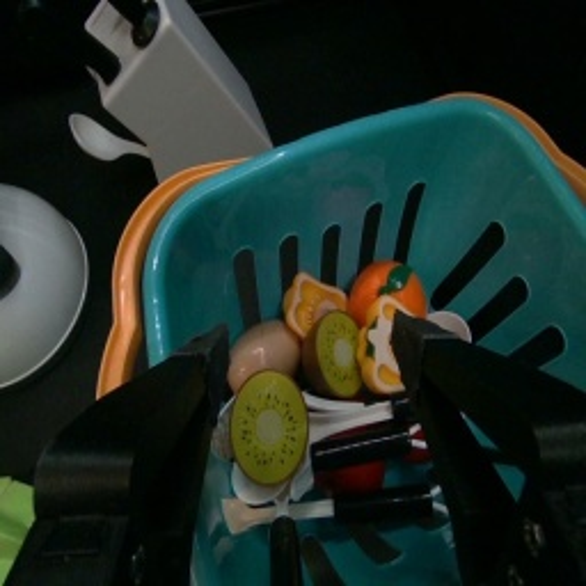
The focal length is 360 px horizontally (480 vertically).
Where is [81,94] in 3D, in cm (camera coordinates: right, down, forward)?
(-22.5, -15.5, 37.5)

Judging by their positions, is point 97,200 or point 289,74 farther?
point 289,74

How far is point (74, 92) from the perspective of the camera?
376 mm

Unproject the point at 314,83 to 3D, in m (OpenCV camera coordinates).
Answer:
(0.022, -0.177, 0.406)

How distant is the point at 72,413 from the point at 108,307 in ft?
0.213

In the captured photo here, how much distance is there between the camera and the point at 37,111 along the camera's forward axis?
1.190 ft

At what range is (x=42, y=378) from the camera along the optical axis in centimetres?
26.4

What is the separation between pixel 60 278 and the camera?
0.269 m

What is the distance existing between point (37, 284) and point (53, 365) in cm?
4.9

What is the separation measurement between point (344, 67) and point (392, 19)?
4.24 inches

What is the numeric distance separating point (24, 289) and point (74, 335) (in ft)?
0.152

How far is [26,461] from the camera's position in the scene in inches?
9.55

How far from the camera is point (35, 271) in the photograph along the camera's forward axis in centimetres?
24.9

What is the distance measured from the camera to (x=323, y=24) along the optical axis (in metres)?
0.452

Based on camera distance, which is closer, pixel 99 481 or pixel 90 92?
pixel 99 481

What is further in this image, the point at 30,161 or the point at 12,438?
the point at 30,161

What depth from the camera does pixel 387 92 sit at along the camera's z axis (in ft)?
1.344
